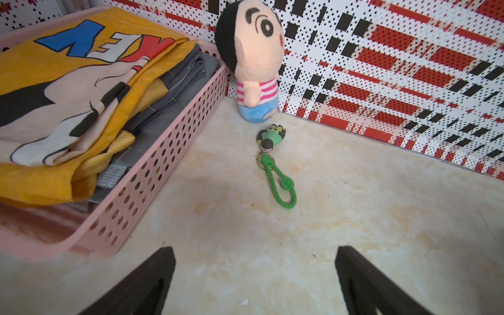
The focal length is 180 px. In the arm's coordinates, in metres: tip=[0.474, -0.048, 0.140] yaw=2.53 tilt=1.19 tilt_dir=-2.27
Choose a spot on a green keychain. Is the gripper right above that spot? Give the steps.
Green keychain: at (270, 137)
Where the gripper would land: (228, 286)
Offset right in the image ≈ 0.051 m
Offset up in the image ≈ 0.201 m
Image right, in the arm's axes = (cos(yaw), sin(yaw)) = (cos(2.53), sin(2.53)) = (-0.819, 0.574)
Image up, in the arm's axes = (-sin(yaw), cos(yaw)) = (-0.574, -0.819)
Move = offset right × image right + offset up × image up = 0.051 × (-0.819, 0.574) + 0.201 × (-0.574, -0.819) = (-0.157, -0.135) m
Goal = tip + move = (0.474, -0.048) + (-0.157, -0.135) = (0.317, -0.183) m
Distance to move = √((-0.157)² + (-0.135)²) = 0.207 m
Lined up (within 0.02 m)? 0.207 ≥ 0.02, so no
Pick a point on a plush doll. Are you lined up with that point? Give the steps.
Plush doll: at (249, 33)
Where the gripper would land: (228, 286)
Offset right in the image ≈ -0.013 m (measured in the arm's xy plane; from this camera angle, the point appears right of the landing spot)
Offset up in the image ≈ 0.239 m
Image right, in the arm's axes = (cos(yaw), sin(yaw)) = (cos(2.53), sin(2.53)) = (-0.819, 0.574)
Image up, in the arm's axes = (-sin(yaw), cos(yaw)) = (-0.574, -0.819)
Move = offset right × image right + offset up × image up = -0.013 × (-0.819, 0.574) + 0.239 × (-0.574, -0.819) = (-0.127, -0.203) m
Goal = tip + move = (0.474, -0.048) + (-0.127, -0.203) = (0.347, -0.251) m
Distance to move = √((-0.127)² + (-0.203)²) = 0.239 m
Lined up (within 0.02 m)? 0.239 ≥ 0.02, so no
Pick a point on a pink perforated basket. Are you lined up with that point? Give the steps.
Pink perforated basket: at (98, 234)
Where the gripper would land: (228, 286)
Offset right in the image ≈ -0.118 m
Offset up in the image ≈ 0.025 m
Image right, in the arm's axes = (cos(yaw), sin(yaw)) = (cos(2.53), sin(2.53)) = (-0.819, 0.574)
Image up, in the arm's axes = (-sin(yaw), cos(yaw)) = (-0.574, -0.819)
Move = offset right × image right + offset up × image up = -0.118 × (-0.819, 0.574) + 0.025 × (-0.574, -0.819) = (0.082, -0.088) m
Goal = tip + move = (0.474, -0.048) + (0.082, -0.088) = (0.556, -0.136) m
Distance to move = √(0.082² + (-0.088)²) = 0.120 m
Lined up (within 0.02 m)? 0.120 ≥ 0.02, so no
